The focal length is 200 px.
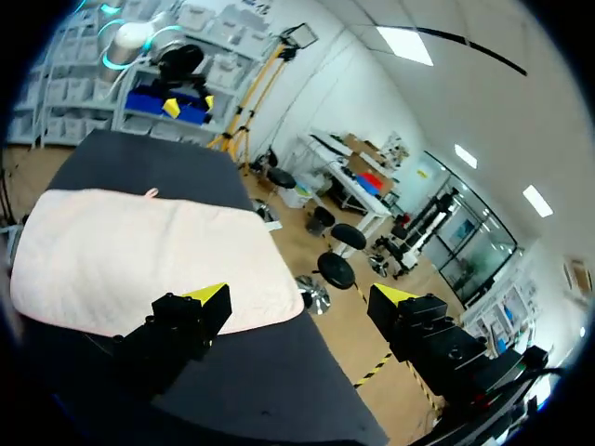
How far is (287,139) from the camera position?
232.8cm

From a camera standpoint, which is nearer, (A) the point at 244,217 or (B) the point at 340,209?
(A) the point at 244,217

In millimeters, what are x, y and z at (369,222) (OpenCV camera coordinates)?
(571, 12, 1595)

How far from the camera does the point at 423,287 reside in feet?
8.113

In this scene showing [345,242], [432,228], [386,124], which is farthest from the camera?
[386,124]

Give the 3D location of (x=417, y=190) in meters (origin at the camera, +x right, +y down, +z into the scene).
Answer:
(2.547, -0.685, 3.742)

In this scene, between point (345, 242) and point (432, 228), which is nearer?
point (345, 242)

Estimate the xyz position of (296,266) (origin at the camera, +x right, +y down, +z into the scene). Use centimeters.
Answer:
(-4.8, 35.6, 152.0)

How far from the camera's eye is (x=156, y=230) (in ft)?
1.123

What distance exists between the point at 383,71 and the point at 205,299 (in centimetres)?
317.6

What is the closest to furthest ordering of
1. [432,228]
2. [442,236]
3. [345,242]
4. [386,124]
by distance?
[345,242]
[432,228]
[386,124]
[442,236]

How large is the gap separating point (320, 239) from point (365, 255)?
28.80 inches

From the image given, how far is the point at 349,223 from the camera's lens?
2604 millimetres

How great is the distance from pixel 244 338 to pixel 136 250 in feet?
0.883

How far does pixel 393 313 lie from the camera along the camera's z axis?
7.5 cm

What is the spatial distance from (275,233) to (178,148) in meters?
1.167

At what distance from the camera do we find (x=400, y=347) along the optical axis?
6.3 cm

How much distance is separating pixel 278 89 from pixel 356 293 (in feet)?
7.394

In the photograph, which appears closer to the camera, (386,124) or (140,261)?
(140,261)

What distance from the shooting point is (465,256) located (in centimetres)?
282.7

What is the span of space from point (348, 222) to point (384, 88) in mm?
2123

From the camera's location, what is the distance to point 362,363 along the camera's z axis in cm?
108.3

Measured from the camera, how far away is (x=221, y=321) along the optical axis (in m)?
0.087
